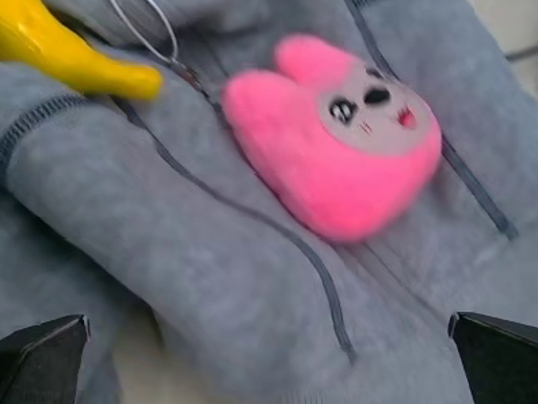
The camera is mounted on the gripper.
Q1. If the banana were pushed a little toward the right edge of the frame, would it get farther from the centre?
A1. No

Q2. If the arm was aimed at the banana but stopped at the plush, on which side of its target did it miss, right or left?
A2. Right

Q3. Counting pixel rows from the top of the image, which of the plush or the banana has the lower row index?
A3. The banana

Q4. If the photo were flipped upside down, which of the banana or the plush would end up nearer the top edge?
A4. The plush

